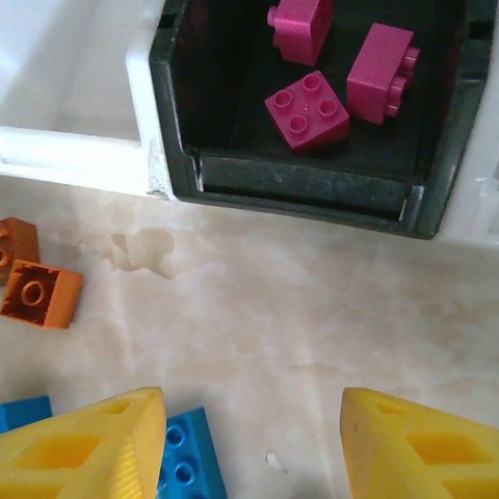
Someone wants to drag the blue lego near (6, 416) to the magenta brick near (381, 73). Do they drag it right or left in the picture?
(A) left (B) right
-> B
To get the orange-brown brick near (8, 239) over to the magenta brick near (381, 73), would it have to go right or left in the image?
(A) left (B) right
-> B
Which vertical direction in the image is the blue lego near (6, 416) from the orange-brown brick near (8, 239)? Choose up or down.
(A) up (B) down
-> B
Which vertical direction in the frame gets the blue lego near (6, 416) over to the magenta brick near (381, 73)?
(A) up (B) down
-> A
